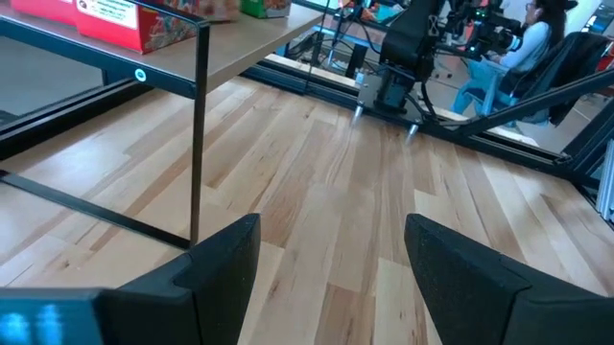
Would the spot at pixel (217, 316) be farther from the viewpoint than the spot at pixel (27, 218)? No.
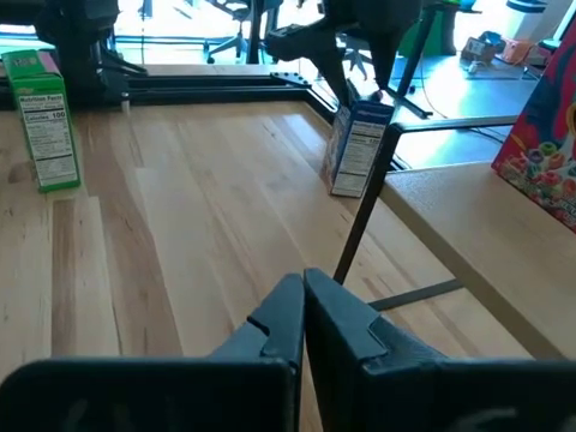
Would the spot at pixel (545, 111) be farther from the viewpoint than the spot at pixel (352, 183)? No.
